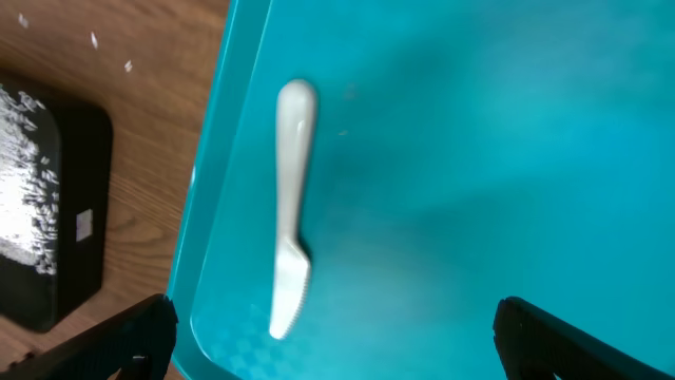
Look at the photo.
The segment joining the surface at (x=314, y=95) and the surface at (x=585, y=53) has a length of 0.133 m.
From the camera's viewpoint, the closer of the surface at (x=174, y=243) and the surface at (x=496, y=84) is the surface at (x=496, y=84).
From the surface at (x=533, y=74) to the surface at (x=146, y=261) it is 0.288 m.
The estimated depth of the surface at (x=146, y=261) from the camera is 0.268 m.
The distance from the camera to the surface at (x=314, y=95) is 0.193 m.
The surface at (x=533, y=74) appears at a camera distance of 0.164 m.
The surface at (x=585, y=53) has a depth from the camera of 0.157 m.
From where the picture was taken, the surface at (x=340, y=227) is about 0.212 m away.
